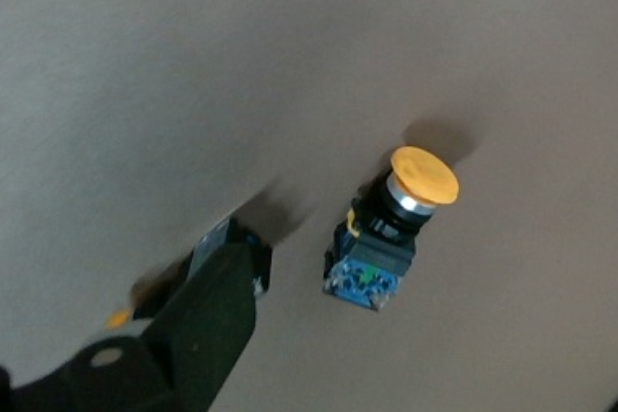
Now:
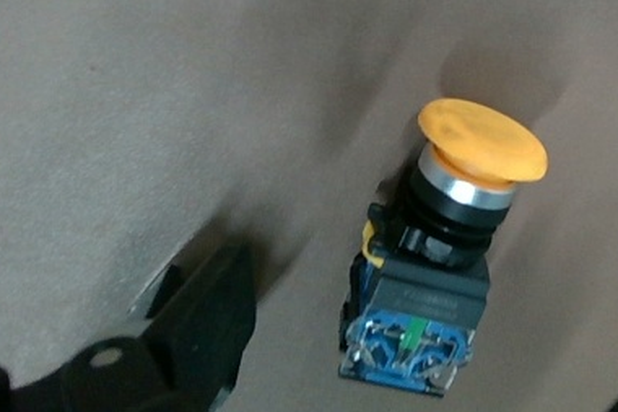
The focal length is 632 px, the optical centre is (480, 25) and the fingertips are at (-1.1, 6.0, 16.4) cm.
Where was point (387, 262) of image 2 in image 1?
[361, 235]
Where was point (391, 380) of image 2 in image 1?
[351, 297]
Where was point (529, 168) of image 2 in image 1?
[447, 196]
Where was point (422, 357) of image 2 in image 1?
[370, 287]
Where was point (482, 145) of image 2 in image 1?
[424, 181]
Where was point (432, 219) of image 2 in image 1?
[389, 215]
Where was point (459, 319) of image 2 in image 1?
[395, 270]
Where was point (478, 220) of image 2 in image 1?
[414, 219]
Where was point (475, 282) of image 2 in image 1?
[407, 251]
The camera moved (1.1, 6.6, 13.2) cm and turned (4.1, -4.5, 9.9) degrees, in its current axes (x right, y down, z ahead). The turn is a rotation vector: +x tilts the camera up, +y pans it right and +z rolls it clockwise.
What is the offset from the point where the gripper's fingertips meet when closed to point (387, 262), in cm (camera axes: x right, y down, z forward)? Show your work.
Same point in image 1: (361, 235)
Lens distortion: small
Corrected for the turn = (361, 235) rotated by (-4.1, 4.5, -9.9) degrees = (451, 298)
Parallax in x = 451 − 387 = 64 px
Pixels from centre = 451 − 480 = -29 px
Depth = (focal length × move right − pixels from centre × move ahead) / parallax = (632 × 1.1 − (-29) × 13.2) / 64 = (695.2 − (-382.8)) / 64 = 1078 / 64 = 16.8 cm
Right of the camera = (x − centre x) × depth / focal length = (387 − 480) × 16.8 / 632 = -2.5 cm
Down from the camera = (y − centre y) × depth / focal length = (262 − 25) × 16.8 / 632 = 6.3 cm
From the fingertips = (right, down, depth) − fingertips = (-2.5, 6.3, 16.8) − (-1.1, 6.0, 16.4) = (-1.4, 0.3, 0.4) cm
Between the fingers? yes
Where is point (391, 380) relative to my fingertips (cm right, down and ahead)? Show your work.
Same point in image 1: (351, 297)
Lens distortion: small
Corrected for the turn = (351, 297) rotated by (-4.1, 4.5, -9.9) degrees = (452, 364)
Parallax in x = 452 − 391 = 61 px
Pixels from centre = 452 − 480 = -28 px
Depth = (focal length × move right − pixels from centre × move ahead) / parallax = (632 × 1.1 − (-28) × 13.2) / 61 = (695.2 − (-369.6)) / 61 = 1064.8 / 61 = 17.5 cm
Right of the camera = (x − centre x) × depth / focal length = (391 − 480) × 17.5 / 632 = -2.5 cm
Down from the camera = (y − centre y) × depth / focal length = (380 − 25) × 17.5 / 632 = 9.8 cm
From the fingertips = (right, down, depth) − fingertips = (-2.5, 9.8, 17.5) − (-1.1, 6.0, 16.4) = (-1.4, 3.8, 1.1) cm
Between the fingers? no
